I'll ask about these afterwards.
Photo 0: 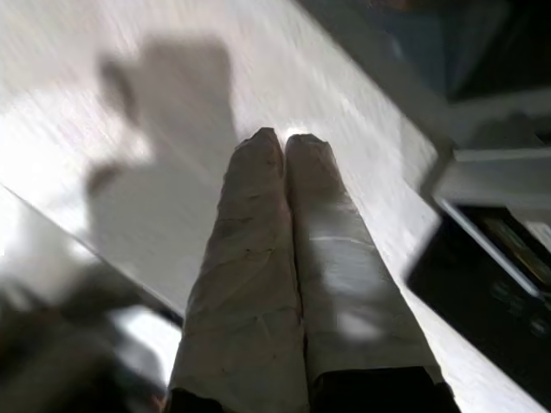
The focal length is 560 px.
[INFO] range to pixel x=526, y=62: 12 inches
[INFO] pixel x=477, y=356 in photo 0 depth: 17 inches
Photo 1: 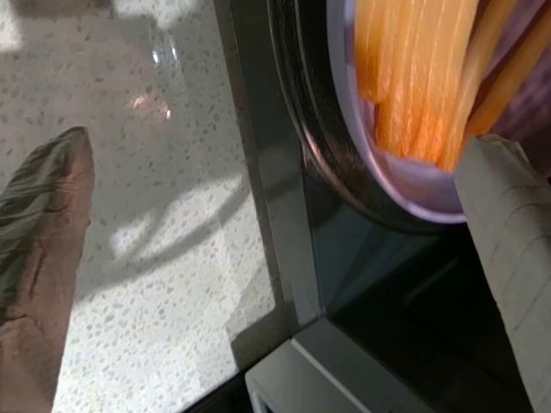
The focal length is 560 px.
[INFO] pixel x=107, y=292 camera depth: 10 inches
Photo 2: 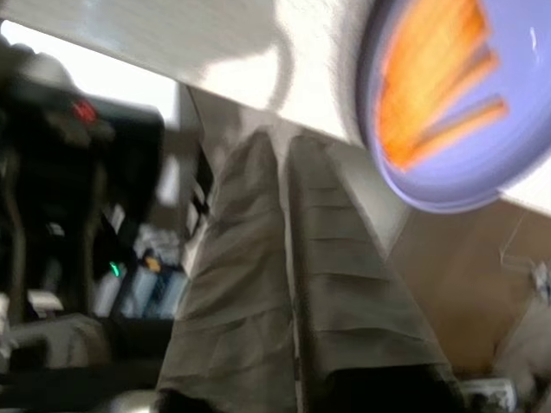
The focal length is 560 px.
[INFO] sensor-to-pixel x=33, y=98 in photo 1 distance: 8 inches
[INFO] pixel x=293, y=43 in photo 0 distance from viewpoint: 14 inches
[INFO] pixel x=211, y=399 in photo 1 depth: 13 inches
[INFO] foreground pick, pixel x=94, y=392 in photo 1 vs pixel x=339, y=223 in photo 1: Pixel x=339, y=223 in photo 1
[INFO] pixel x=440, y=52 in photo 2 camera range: 14 inches
